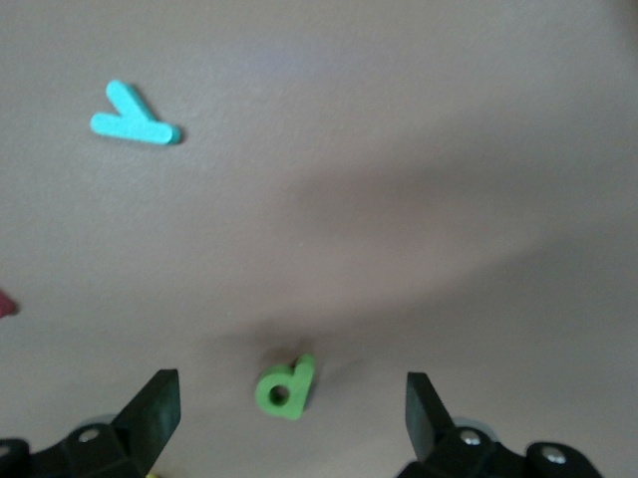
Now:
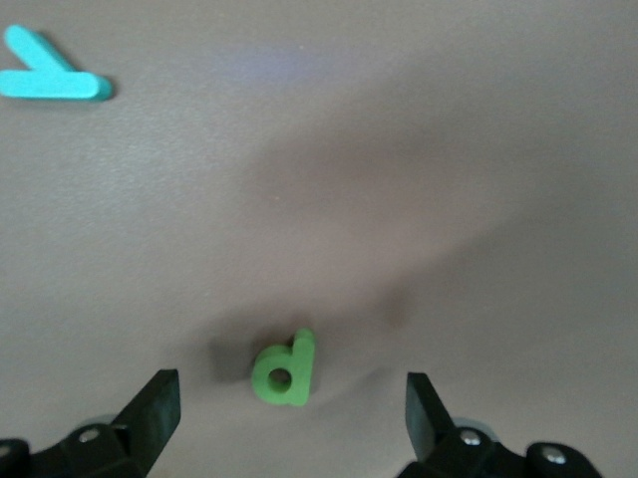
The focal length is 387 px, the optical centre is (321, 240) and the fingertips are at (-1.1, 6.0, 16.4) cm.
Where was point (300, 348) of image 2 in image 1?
[301, 371]
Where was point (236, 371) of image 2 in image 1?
[244, 381]
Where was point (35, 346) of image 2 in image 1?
[76, 334]
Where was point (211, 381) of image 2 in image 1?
[221, 387]
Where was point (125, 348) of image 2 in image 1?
[152, 347]
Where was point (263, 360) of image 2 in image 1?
[268, 377]
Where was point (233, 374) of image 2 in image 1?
[241, 384]
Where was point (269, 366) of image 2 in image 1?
[272, 383]
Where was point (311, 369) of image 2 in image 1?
[307, 390]
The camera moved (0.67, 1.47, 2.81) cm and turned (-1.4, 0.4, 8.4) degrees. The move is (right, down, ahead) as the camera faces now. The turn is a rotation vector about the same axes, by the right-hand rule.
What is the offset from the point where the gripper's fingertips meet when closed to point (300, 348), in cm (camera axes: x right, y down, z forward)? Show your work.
Match in image 1: (301, 371)
Lens distortion: small
With the camera's turn undone = (301, 371) rotated by (1.4, -0.4, -8.4) degrees = (317, 362)
Parallax in x = 317 - 300 = 17 px
Pixels from centre = 317 - 321 = -4 px
Depth = (focal length * move right - pixels from centre * move ahead) / parallax = (387 * 0.67 - (-4) * 2.81) / 17 = (259.29 - (-11.24)) / 17 = 270.53 / 17 = 15.9 cm
Right of the camera = (x - centre x) * depth / focal length = (300 - 321) * 15.9 / 387 = -0.9 cm
Down from the camera = (y - centre y) * depth / focal length = (348 - 240) * 15.9 / 387 = 4.4 cm
Offset = (right, down, depth) - fingertips = (-0.9, 4.4, 15.9) - (-1.1, 6.0, 16.4) = (0.2, -1.6, -0.5) cm
Between the fingers? maybe
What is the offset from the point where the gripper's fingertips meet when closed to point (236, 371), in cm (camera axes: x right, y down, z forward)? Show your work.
Match in image 1: (244, 381)
Lens distortion: small
With the camera's turn undone = (244, 381) rotated by (1.4, -0.4, -8.4) degrees = (262, 380)
Parallax in x = 262 - 236 = 26 px
Pixels from centre = 262 - 321 = -59 px
Depth = (focal length * move right - pixels from centre * move ahead) / parallax = (387 * 0.67 - (-59) * 2.81) / 26 = (259.29 - (-165.79)) / 26 = 425.08 / 26 = 16.3 cm
Right of the camera = (x - centre x) * depth / focal length = (236 - 321) * 16.3 / 387 = -3.6 cm
Down from the camera = (y - centre y) * depth / focal length = (371 - 240) * 16.3 / 387 = 5.5 cm
Offset = (right, down, depth) - fingertips = (-3.6, 5.5, 16.3) - (-1.1, 6.0, 16.4) = (-2.5, -0.5, -0.1) cm
Between the fingers? maybe
